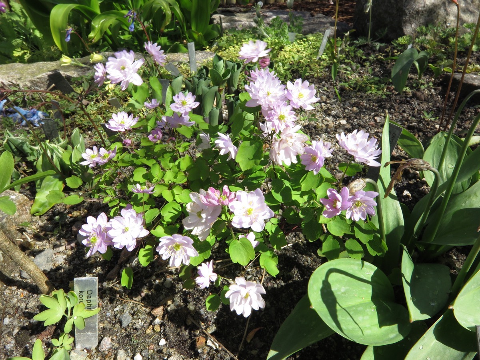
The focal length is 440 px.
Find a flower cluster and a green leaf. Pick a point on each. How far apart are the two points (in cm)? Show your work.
Flower cluster: pixel (113, 231), depth ≈ 30.9 cm
Green leaf: pixel (358, 302), depth ≈ 30.4 cm
Gap across the image ≈ 17.6 cm
Depth gap = 30.9 - 30.4 = 0.5 cm
Total distance = √(gap across the image² + depth gap²) = √(17.6² + 0.5²) = 17.6 cm
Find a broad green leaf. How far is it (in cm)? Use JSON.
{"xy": [389, 208], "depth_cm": 35.8}
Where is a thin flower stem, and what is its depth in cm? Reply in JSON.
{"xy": [379, 210], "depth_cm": 32.4}
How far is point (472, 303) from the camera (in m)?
0.283
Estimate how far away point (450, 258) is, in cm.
38.0
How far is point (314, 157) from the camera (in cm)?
29.3
